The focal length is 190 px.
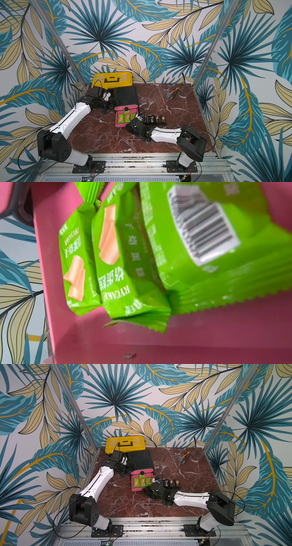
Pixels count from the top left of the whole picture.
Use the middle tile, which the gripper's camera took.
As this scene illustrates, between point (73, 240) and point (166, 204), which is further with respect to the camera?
point (73, 240)

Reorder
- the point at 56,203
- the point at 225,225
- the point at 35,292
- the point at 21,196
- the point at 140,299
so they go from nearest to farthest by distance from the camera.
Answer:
the point at 225,225
the point at 140,299
the point at 21,196
the point at 56,203
the point at 35,292

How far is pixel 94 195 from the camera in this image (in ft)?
0.446

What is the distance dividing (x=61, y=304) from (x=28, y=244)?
1.632ft

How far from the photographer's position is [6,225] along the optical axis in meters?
0.521

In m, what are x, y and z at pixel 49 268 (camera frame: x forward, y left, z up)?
(0.159, 0.085, 0.004)

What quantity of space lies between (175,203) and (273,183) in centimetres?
3.3

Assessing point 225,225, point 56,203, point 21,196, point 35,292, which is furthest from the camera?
point 35,292

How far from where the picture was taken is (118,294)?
10.0 centimetres

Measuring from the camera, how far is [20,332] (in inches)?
20.06

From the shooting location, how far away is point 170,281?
0.085 metres

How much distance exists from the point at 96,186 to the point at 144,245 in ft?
0.198

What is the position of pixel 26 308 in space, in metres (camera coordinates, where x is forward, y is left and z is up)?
(0.527, 0.354, -0.100)

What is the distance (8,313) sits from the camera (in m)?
0.495

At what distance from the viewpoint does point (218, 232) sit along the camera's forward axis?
0.215 feet

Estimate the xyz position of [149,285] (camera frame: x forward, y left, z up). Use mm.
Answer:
(96, -1, -6)

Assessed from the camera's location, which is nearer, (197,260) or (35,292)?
(197,260)

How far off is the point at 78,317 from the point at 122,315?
0.090 meters

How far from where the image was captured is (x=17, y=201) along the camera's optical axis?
0.135 m

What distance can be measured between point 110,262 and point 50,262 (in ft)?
0.281

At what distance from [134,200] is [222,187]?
0.053 metres

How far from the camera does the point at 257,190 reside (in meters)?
0.071
